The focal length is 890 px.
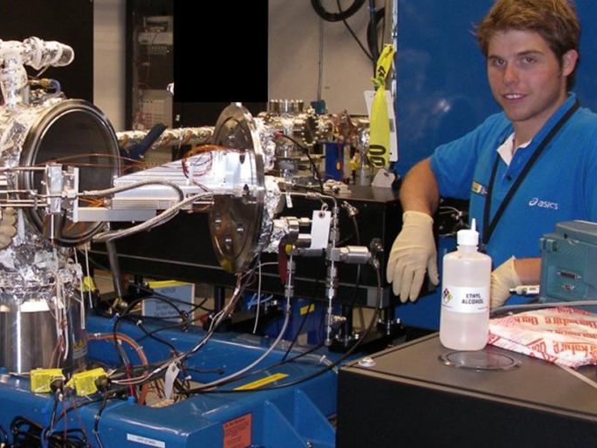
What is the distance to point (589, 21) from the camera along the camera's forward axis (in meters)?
2.25

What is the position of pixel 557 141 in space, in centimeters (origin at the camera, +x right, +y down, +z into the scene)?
(61, -19, 208)

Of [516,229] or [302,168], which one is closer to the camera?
[516,229]

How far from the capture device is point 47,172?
1.44 m

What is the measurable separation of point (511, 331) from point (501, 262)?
0.87 meters

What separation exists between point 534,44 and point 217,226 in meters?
0.93

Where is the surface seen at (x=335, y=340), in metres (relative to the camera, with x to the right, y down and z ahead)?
(0.09, 0.28, 2.12)

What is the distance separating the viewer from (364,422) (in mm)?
1199

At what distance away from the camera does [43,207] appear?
57.8 inches

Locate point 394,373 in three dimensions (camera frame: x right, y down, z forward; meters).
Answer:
(0.13, 0.20, 1.18)

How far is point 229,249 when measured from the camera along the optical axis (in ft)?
5.33

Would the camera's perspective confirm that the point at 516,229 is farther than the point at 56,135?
Yes

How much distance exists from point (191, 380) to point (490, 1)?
1.32 metres

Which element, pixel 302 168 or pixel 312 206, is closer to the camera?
pixel 312 206

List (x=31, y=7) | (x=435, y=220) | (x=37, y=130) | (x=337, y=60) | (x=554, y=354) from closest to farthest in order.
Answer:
1. (x=554, y=354)
2. (x=37, y=130)
3. (x=435, y=220)
4. (x=31, y=7)
5. (x=337, y=60)

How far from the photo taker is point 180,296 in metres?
2.55

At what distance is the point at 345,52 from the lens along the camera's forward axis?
16.6 feet

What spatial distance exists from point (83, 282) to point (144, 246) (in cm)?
51

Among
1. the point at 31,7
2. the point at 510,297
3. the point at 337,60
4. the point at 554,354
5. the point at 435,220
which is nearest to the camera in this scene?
the point at 554,354

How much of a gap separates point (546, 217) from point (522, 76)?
0.35 meters

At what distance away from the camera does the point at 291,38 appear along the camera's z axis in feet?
17.1

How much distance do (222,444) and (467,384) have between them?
631 mm

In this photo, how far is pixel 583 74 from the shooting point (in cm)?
227
